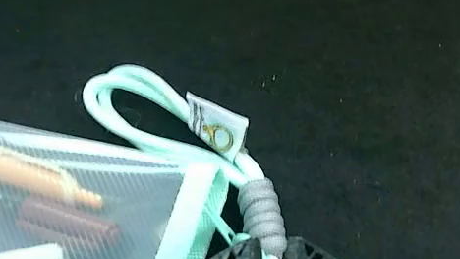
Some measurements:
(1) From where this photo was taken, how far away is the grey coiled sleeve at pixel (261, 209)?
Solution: 6.5 inches
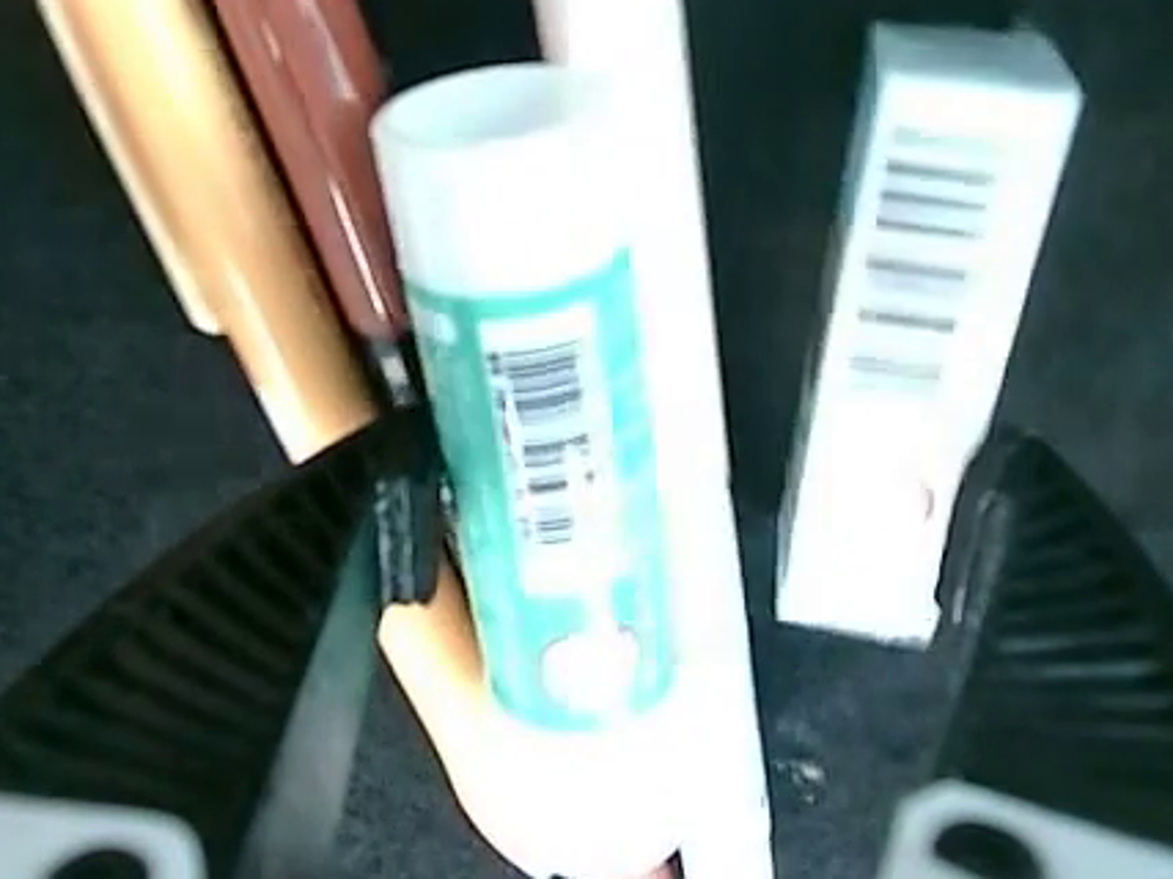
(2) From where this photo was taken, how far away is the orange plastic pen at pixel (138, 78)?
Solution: 4.6 inches
